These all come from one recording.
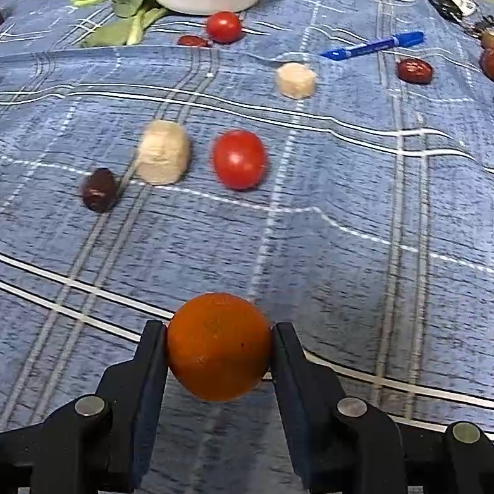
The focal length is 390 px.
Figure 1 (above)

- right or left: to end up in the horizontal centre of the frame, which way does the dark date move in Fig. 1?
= right
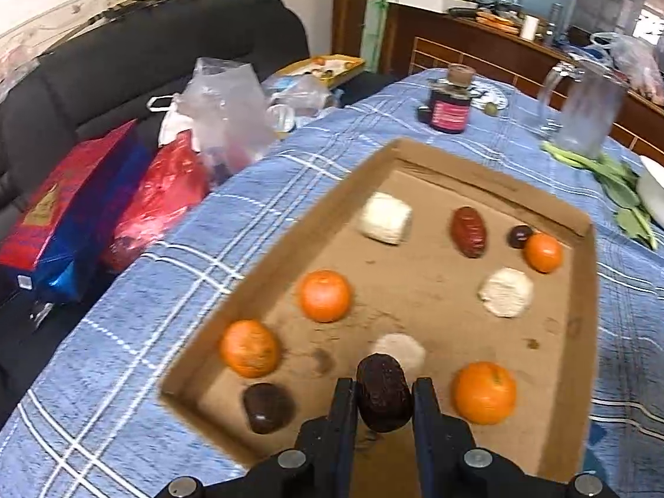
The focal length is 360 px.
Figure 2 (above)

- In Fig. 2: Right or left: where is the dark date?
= right
